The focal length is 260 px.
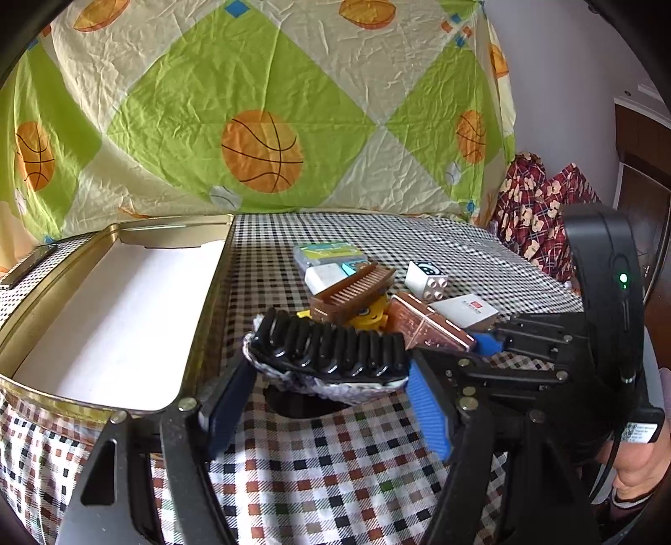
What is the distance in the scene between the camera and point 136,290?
0.697 ft

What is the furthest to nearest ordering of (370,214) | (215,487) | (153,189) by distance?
(370,214)
(153,189)
(215,487)

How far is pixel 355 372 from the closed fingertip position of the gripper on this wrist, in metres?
0.033

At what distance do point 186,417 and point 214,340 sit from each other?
0.093 meters

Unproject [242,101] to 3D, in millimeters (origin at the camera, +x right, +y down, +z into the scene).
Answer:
(-147, -319, 338)

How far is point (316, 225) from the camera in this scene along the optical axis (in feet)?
1.502

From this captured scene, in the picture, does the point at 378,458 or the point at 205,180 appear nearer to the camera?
the point at 378,458

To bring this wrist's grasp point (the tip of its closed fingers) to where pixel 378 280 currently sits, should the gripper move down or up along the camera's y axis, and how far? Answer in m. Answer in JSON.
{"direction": "up", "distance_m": 0.040}

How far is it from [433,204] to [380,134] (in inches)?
9.44

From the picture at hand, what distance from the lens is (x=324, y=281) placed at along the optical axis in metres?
0.235

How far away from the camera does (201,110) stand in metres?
0.320

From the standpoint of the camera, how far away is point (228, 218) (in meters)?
0.301

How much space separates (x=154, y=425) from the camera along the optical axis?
0.206ft

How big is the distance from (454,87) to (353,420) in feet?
2.398

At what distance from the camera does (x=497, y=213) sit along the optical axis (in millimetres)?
711

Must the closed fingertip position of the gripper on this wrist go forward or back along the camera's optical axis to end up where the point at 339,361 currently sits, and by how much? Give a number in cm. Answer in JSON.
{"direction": "back", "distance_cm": 3.0}

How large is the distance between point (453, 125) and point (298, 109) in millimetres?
400

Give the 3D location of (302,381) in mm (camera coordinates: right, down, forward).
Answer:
(-11, 40, 104)

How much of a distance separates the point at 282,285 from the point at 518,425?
23.9cm

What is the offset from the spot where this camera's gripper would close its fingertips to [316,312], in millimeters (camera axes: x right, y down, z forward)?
(-7, -18, 31)

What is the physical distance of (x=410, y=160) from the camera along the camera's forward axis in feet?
1.694

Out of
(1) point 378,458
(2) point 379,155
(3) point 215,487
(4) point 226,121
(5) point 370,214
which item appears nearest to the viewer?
(3) point 215,487

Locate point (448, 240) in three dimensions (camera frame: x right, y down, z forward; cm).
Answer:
(25.1, -9.6, 48.8)

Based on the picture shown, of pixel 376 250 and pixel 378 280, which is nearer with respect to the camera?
pixel 378 280

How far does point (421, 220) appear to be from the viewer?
58.2 cm

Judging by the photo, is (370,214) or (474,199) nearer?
(370,214)

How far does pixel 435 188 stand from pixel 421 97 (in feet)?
0.774
